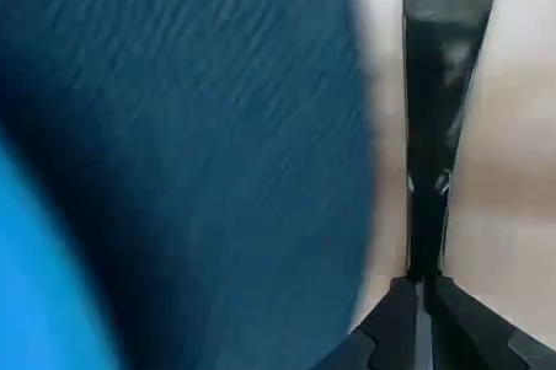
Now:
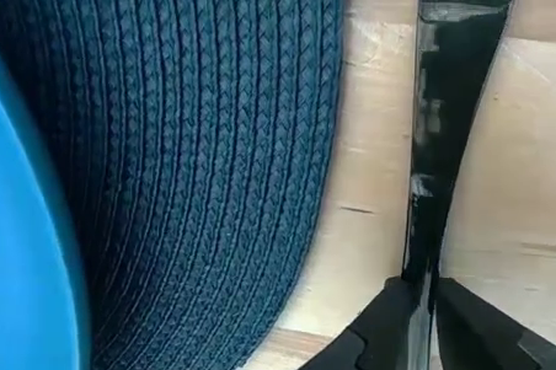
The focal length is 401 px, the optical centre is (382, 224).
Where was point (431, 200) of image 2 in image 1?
moved
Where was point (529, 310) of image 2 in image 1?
out of view
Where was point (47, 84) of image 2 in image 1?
[95, 233]
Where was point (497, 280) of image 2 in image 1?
out of view
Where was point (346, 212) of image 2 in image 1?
hidden
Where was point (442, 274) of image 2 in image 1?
on the gripper
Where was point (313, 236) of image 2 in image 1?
hidden
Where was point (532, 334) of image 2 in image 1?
on the gripper
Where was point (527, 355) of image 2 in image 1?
on the gripper
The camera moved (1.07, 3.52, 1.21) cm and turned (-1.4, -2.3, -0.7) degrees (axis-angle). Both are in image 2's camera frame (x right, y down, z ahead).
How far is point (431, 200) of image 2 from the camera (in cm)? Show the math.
Same point in image 1: it moved, so can't triangulate
Depth by eye ≈ 10.1 cm
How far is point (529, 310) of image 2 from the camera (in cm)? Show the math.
Same point in image 1: out of view, so can't triangulate
Depth by eye ≈ 11.0 cm
